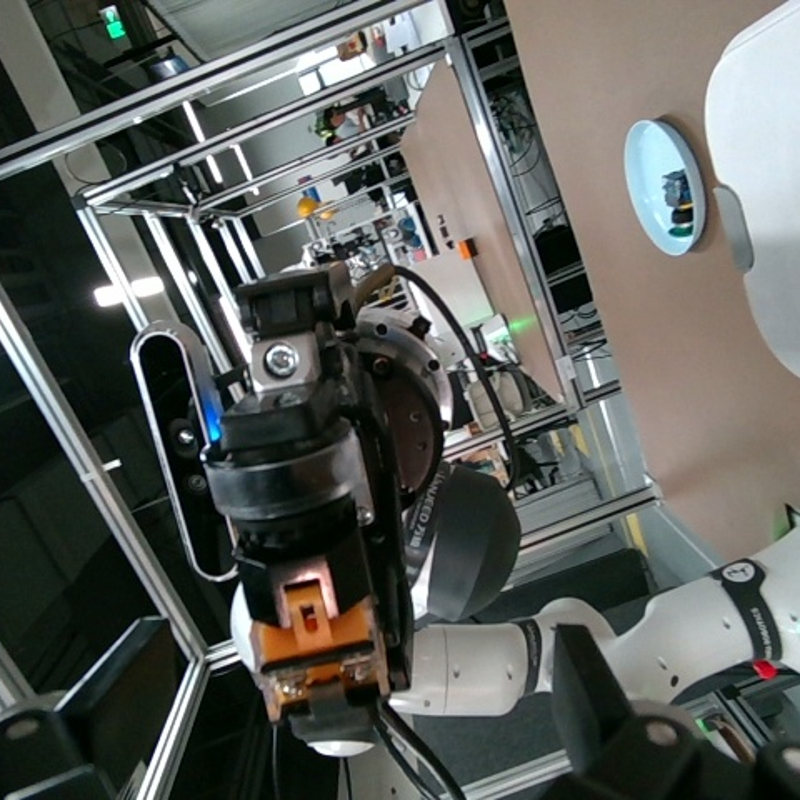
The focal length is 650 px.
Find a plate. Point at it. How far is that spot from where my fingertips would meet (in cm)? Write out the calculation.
Where the fingertips would meet: at (368, 637), depth ≈ 16.4 cm
Plate: at (664, 179), depth ≈ 84.2 cm
Forward = object depth - fingertip depth = 84.2 - 16.4 = 67.8 cm
Right of the fingertips ≈ 34.3 cm
Down from the fingertips ≈ -35.3 cm
Straight-line distance = √(forward² + right² + down²) = √(67.8² + 34.3² + (-35.3)²) = 83.8 cm
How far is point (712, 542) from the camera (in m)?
1.247
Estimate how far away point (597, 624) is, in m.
0.862
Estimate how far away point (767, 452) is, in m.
0.882
